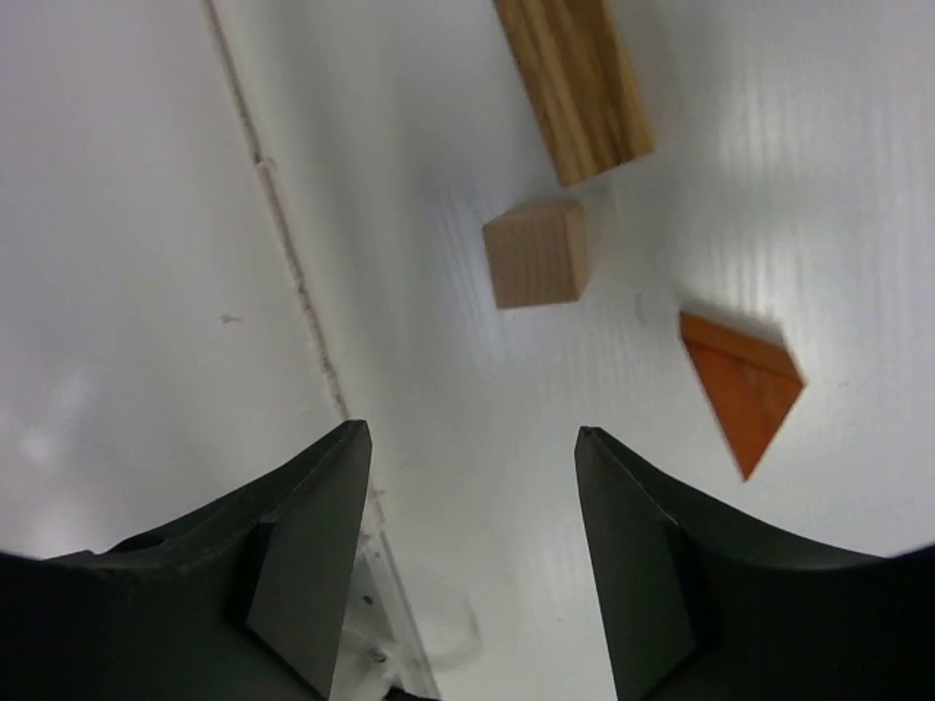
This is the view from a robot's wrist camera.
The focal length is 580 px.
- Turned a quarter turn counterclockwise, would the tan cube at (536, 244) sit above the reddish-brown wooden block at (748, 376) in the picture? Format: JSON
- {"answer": "no"}
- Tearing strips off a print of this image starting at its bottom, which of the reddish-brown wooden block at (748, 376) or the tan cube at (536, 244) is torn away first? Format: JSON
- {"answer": "the reddish-brown wooden block"}
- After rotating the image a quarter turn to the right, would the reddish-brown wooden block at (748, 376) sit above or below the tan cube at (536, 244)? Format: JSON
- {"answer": "below"}
